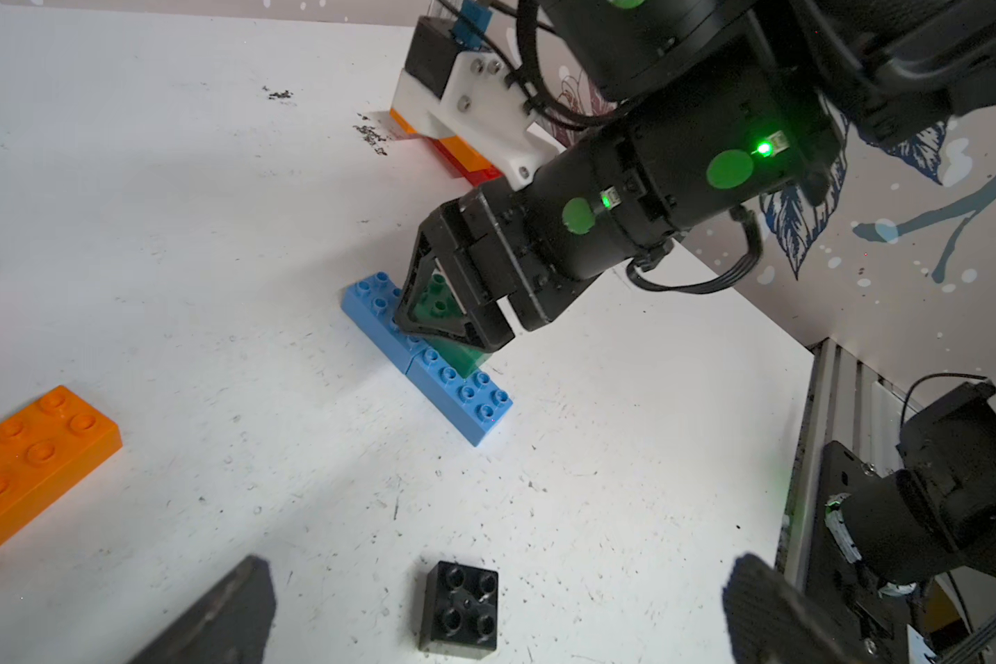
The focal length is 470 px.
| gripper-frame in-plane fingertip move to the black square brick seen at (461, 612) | Left: 16 mm, down: 121 mm. |
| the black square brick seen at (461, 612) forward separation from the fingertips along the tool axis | 69 mm. |
